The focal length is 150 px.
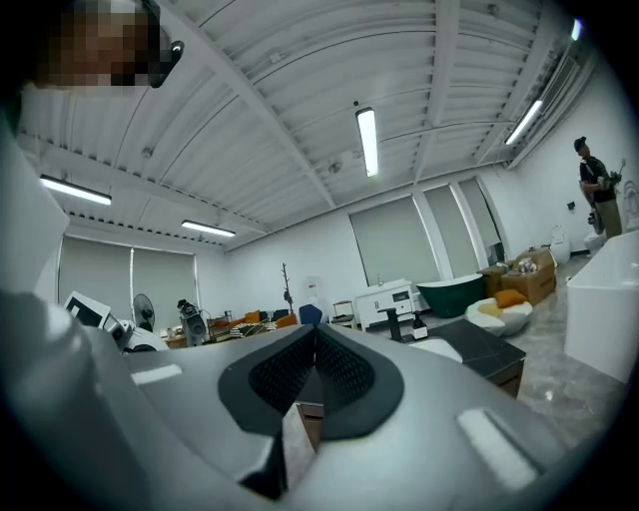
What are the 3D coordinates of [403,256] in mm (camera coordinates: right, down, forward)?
(1890, 155, 2985)

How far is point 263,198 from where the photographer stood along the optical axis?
271.5 centimetres

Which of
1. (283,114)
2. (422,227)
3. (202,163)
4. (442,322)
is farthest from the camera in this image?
(422,227)

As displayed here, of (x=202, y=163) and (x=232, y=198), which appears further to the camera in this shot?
(x=232, y=198)

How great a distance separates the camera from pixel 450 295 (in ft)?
6.318

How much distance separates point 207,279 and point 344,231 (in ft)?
13.549

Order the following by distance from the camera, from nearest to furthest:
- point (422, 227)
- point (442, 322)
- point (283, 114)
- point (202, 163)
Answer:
point (283, 114) < point (202, 163) < point (442, 322) < point (422, 227)

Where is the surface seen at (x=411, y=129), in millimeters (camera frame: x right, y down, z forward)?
(1445, -1819, 1690)

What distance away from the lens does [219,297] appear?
4.011m

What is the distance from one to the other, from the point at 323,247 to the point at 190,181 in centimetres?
288.8

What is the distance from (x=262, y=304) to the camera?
389.0 centimetres

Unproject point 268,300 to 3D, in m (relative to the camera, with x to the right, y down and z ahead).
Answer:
(-1.283, 1.373, 3.844)

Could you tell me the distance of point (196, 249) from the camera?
380.3 centimetres

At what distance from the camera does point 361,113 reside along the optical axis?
115.4cm

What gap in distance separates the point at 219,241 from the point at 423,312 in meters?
5.613

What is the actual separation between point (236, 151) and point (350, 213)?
8.661 feet

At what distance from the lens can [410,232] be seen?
118.03 inches

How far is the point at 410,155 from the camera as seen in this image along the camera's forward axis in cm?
225.4

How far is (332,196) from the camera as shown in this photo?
3.256 metres

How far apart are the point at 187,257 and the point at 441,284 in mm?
6078

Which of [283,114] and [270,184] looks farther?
[270,184]

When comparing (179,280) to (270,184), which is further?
(179,280)

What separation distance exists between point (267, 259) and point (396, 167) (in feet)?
12.461
